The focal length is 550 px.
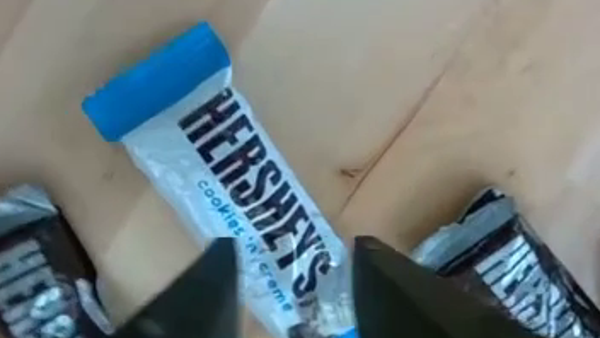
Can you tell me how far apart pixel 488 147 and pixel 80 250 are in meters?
0.103

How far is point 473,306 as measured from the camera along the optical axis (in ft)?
0.253

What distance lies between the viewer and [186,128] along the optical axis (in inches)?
4.55

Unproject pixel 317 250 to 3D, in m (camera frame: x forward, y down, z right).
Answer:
(0.126, 0.018, 0.004)

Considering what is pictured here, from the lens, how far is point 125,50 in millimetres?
122

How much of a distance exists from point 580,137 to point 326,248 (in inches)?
2.89

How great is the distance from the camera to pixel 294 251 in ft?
0.409

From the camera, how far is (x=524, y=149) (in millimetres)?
146

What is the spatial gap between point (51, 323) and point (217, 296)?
5.9 centimetres

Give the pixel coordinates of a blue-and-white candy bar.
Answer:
(224,193)

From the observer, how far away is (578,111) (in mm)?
146

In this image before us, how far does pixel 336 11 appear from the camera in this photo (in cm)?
12.9

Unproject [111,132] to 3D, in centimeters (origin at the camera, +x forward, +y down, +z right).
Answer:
(11.5, -0.8, -4.0)

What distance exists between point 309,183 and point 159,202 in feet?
0.120

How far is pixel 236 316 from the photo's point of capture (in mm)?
89

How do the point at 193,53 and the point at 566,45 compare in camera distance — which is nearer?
the point at 193,53
